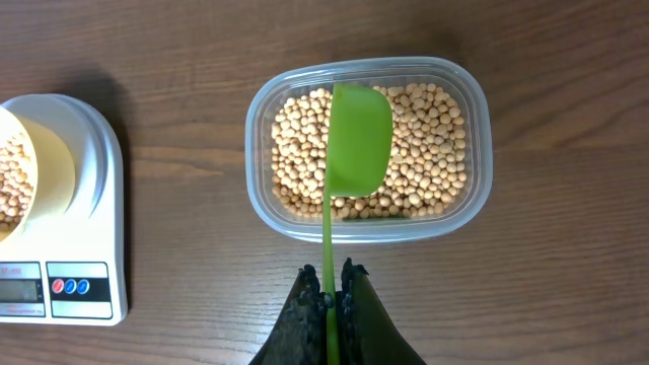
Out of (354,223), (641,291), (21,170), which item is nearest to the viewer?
(354,223)

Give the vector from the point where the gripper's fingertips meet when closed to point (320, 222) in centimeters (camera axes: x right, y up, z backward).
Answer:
(0.0, 0.5, -14.2)

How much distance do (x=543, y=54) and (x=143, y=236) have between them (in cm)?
39.1

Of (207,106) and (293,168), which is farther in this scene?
(207,106)

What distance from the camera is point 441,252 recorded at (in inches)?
10.70

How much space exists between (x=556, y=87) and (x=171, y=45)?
34.8 centimetres

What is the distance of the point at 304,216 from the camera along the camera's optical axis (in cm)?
24.2

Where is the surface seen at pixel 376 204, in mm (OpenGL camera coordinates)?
(39, -17, -234)

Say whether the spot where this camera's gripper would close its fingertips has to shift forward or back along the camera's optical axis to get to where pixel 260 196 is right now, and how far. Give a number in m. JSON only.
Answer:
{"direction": "forward", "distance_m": 0.132}

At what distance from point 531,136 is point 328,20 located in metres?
0.20

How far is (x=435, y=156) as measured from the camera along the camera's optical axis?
0.741 ft

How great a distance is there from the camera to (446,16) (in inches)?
11.05

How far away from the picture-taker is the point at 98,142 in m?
0.30

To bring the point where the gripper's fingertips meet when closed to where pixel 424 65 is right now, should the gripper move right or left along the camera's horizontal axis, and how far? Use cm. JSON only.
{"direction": "right", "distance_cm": 6.7}

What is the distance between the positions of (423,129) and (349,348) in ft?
0.64

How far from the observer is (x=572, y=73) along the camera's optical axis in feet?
0.86

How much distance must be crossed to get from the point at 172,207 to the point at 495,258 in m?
0.29

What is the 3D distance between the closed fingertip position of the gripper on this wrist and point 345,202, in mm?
145

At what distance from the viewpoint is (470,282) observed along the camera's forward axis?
0.27 m

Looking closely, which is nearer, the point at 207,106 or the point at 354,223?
the point at 354,223

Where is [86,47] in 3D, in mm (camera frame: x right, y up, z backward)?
(-245, 140, -341)

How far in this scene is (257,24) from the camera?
12.19 inches

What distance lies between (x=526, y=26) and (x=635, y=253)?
0.20 m

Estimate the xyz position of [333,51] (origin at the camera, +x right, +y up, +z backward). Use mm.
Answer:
(11, 116, -296)

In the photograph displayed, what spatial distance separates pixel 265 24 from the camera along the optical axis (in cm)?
30.8

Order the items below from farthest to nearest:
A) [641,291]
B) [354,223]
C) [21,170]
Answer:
[21,170], [641,291], [354,223]

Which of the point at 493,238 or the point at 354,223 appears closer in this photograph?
the point at 354,223
